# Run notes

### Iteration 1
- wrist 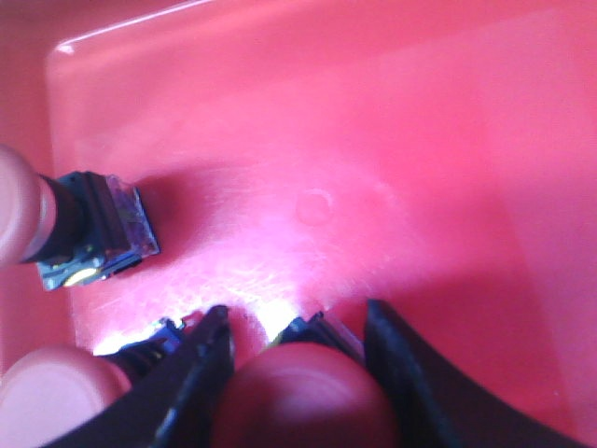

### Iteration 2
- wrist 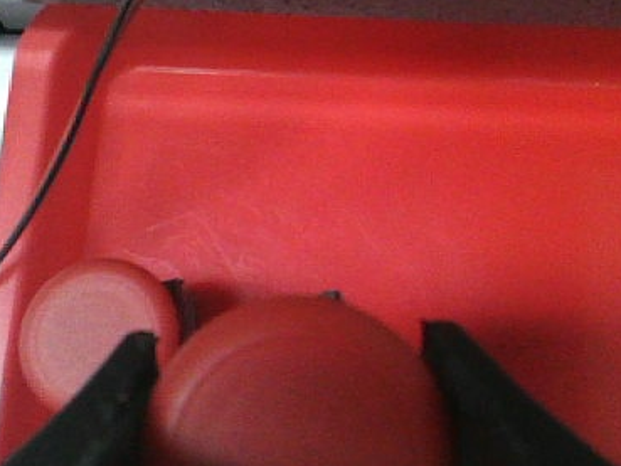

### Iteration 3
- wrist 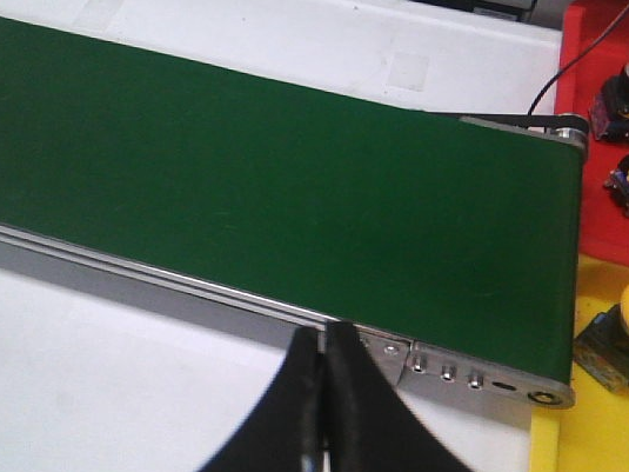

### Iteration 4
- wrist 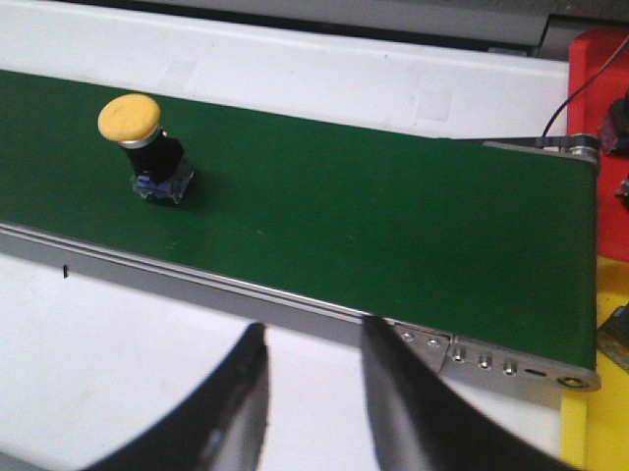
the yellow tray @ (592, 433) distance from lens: 30.7 centimeters
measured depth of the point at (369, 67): 51.1 centimeters
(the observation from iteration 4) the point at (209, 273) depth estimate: 31.6 centimeters
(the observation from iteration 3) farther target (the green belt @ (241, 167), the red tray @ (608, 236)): the red tray
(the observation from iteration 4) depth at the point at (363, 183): 34.4 centimeters
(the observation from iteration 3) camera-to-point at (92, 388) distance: 34.9 centimeters
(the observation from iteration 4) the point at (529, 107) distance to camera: 46.0 centimeters
